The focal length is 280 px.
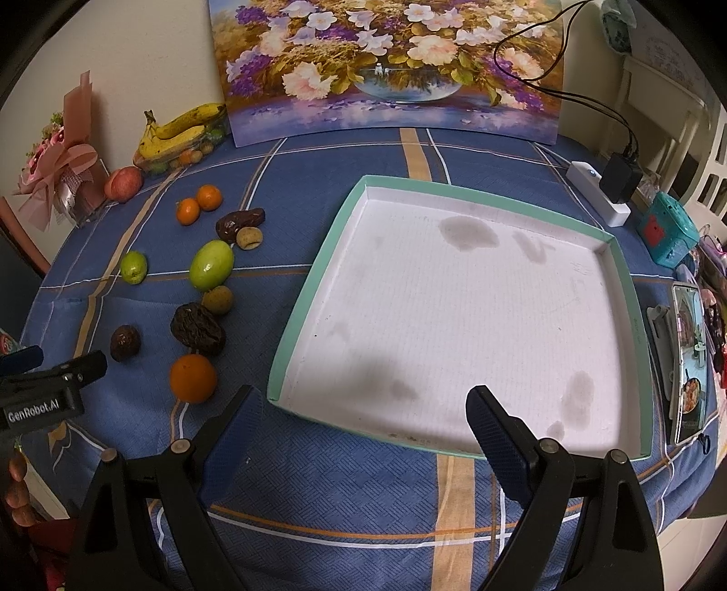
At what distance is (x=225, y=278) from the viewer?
237 mm

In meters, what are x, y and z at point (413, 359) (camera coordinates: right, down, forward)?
(0.036, 0.033, 0.191)

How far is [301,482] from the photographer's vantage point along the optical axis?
0.154 metres

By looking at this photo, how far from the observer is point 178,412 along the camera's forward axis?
0.180m

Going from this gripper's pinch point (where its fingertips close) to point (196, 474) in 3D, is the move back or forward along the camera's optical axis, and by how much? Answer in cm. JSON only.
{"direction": "back", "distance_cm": 7.2}

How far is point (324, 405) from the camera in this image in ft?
0.591

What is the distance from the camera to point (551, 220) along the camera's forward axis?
23.2 cm

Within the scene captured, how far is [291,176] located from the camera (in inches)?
12.50

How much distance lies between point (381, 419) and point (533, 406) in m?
0.110

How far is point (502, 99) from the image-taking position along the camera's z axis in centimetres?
31.5

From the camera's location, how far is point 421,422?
169 millimetres

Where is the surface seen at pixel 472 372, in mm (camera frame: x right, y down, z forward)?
(77, 43, 182)

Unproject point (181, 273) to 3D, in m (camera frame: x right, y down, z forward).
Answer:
(-0.196, -0.041, 0.256)

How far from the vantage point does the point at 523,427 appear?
7.3 centimetres

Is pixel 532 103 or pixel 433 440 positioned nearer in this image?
pixel 433 440

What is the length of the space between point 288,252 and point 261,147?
0.276 m

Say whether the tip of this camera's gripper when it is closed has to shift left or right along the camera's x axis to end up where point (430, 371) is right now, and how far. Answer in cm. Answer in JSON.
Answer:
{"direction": "right", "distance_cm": 4.6}

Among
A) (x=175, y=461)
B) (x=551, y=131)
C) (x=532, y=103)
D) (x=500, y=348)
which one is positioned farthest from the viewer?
(x=551, y=131)

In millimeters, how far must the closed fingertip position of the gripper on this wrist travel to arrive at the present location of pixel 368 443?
61

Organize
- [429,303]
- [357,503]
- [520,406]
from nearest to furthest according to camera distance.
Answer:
[357,503] → [520,406] → [429,303]

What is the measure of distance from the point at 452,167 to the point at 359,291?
0.705ft

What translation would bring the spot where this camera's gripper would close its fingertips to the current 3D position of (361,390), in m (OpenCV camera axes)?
(-0.002, 0.017, 0.054)

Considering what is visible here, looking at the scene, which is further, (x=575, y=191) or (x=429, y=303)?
(x=575, y=191)

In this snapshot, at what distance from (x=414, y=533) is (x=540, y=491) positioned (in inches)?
4.98

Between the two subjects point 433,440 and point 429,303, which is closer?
point 433,440

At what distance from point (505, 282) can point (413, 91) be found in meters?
0.342

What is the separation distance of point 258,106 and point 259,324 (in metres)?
0.389
